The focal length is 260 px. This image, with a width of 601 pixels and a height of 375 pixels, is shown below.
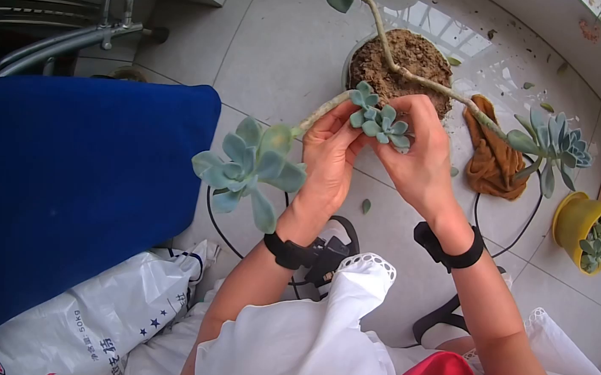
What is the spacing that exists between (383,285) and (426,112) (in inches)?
7.37

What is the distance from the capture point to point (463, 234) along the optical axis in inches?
10.07

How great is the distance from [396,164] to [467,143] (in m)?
0.24

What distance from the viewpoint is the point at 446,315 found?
43.6 cm

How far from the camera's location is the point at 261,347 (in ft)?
0.43

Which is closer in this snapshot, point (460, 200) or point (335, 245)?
point (335, 245)

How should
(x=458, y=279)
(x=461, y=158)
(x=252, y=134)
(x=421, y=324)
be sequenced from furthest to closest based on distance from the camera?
(x=421, y=324), (x=461, y=158), (x=458, y=279), (x=252, y=134)

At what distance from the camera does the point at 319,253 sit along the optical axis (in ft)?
1.09

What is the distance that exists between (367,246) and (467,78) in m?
1.54

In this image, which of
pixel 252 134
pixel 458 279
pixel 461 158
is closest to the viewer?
pixel 252 134

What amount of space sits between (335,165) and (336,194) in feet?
0.12

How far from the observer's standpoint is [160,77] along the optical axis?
52.9cm

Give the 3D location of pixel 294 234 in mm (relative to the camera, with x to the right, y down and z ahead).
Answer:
(-8, 56, 311)

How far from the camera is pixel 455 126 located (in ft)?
1.30

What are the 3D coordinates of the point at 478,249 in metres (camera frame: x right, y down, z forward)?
(0.207, 0.076, 0.252)

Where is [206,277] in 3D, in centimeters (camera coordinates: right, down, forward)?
(-24.7, 23.1, 62.0)

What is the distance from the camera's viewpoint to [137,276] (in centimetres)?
43.1

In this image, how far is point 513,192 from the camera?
368mm

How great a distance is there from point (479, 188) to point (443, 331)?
30.3 cm

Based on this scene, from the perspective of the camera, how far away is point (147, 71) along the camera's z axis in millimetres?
531

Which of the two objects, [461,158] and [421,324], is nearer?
[461,158]

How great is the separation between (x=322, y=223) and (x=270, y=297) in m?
0.12
